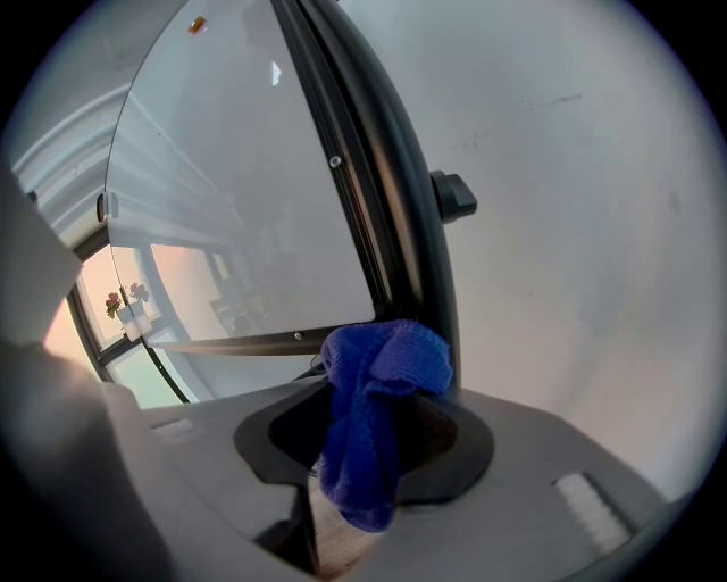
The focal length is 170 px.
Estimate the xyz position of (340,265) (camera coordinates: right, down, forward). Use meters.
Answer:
(-0.013, -0.013, 0.095)

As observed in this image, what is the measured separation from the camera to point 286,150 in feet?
0.253

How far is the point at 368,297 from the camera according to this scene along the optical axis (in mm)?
97

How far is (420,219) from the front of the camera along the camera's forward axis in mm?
63

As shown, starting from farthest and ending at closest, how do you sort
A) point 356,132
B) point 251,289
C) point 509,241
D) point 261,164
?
point 509,241, point 251,289, point 261,164, point 356,132

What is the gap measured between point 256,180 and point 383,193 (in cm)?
8.4

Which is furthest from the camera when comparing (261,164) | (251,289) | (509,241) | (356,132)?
(509,241)

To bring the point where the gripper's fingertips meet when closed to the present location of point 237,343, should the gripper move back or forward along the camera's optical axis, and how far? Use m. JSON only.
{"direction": "forward", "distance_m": 0.040}

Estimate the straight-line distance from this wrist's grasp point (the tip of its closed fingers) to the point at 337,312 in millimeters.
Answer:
39

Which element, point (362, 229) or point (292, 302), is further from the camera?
point (292, 302)

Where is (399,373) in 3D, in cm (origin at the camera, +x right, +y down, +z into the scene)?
(1.7, 3.9, 7.4)

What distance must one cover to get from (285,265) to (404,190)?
3.24 inches

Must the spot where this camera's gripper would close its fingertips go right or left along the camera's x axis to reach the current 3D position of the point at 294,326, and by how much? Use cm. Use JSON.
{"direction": "left", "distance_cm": 4.4}

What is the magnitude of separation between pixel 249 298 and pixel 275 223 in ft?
0.222

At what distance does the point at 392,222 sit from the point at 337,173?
0.036 metres

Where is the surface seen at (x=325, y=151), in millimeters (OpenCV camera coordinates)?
(-18, -66, 69)

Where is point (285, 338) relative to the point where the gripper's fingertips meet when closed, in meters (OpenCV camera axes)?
(-0.053, -0.015, 0.016)

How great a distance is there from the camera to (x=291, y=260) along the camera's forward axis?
0.102 metres

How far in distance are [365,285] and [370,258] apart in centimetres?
1.8

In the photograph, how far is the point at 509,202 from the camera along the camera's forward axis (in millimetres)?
202

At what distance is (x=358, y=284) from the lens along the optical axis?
9.6 cm

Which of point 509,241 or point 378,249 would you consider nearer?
point 378,249

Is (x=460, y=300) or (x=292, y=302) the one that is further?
(x=460, y=300)

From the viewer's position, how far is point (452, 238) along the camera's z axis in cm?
24.2

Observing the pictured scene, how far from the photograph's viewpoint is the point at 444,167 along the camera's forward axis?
213 millimetres

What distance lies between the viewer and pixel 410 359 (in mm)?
76
